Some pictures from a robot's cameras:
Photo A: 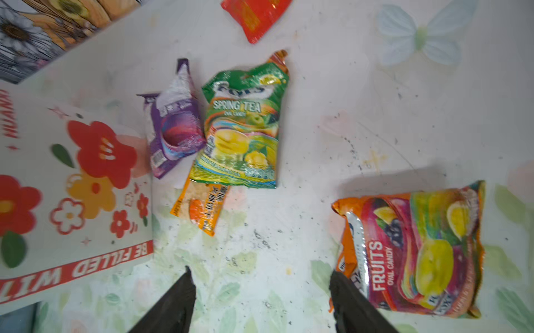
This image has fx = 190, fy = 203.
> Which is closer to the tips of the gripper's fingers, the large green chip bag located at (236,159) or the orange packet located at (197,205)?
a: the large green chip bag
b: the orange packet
a
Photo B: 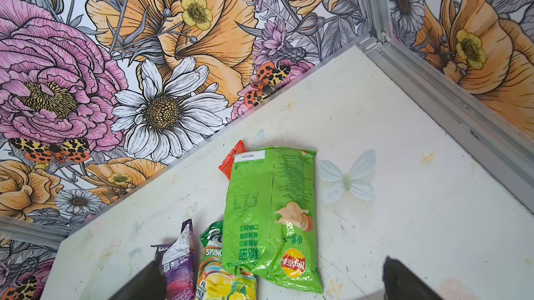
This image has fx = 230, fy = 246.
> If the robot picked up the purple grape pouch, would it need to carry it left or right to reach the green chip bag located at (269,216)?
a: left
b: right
b
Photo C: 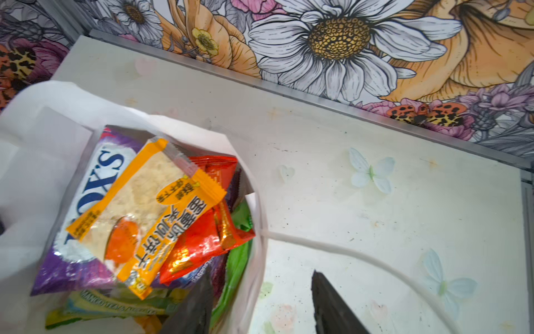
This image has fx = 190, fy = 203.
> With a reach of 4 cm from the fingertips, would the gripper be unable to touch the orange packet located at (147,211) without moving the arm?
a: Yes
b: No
a
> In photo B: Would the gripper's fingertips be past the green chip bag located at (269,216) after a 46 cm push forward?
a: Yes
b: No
a
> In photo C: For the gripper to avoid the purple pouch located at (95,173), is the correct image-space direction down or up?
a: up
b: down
b
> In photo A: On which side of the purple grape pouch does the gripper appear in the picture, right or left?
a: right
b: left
a
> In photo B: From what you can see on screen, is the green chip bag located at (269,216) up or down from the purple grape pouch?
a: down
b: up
b
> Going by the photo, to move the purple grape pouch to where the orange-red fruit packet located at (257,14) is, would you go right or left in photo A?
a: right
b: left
a
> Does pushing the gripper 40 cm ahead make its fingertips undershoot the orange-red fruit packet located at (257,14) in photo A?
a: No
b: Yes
a
